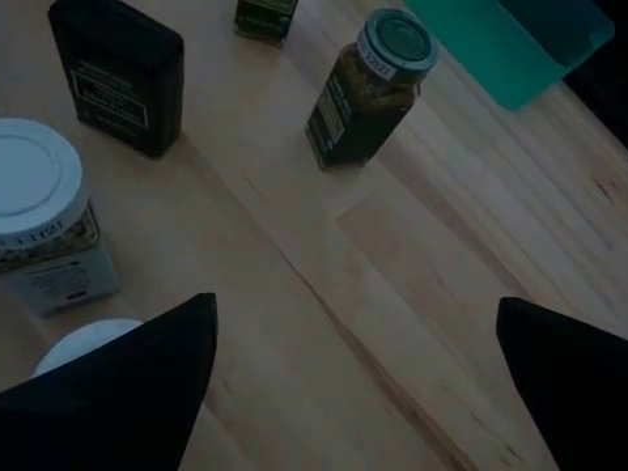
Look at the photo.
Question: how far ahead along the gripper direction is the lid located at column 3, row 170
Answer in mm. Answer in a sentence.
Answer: The forward offset of the lid located at column 3, row 170 from the gripper's fingertips along the gripper's pointing direction is 43 mm.

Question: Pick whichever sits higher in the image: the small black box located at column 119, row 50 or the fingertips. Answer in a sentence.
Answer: In the image, the small black box located at column 119, row 50 appears higher than the fingertips.

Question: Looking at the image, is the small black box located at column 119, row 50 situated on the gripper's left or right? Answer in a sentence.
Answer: With respect to the fingers, the small black box located at column 119, row 50 is located on the left.

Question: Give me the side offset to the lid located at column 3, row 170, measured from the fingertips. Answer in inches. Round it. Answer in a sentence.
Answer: The lateral offset of the lid located at column 3, row 170 from the gripper fingertips is 5 in to the left.

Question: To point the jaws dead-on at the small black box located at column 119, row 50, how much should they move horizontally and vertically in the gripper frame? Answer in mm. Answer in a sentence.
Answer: To line the gripper up with the small black box located at column 119, row 50 in its own frame, it should move 109 mm to the left and 69 mm up.

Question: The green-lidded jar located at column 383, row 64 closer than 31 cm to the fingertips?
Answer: Yep

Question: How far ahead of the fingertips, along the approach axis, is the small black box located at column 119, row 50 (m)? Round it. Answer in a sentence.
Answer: The remaining forward travel before the fingers are even with the small black box located at column 119, row 50 is 0.12 m.

